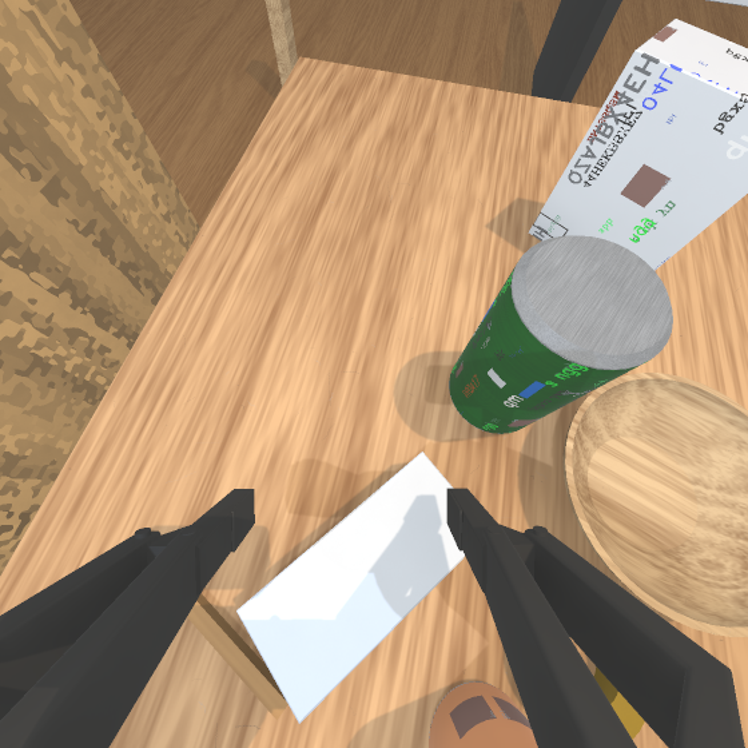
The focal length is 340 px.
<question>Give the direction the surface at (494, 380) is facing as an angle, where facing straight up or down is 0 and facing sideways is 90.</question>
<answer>About 90 degrees</answer>
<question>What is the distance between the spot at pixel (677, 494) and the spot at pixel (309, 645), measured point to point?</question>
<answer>About 244 millimeters</answer>
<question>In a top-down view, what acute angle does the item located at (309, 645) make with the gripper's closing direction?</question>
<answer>About 39 degrees</answer>
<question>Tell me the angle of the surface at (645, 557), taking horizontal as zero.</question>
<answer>About 39 degrees</answer>
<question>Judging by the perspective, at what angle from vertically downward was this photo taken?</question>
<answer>About 22 degrees</answer>
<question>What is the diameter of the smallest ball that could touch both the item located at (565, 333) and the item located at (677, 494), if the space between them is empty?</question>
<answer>About 11 millimeters</answer>
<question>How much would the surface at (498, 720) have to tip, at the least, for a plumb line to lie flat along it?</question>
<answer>About 0 degrees</answer>
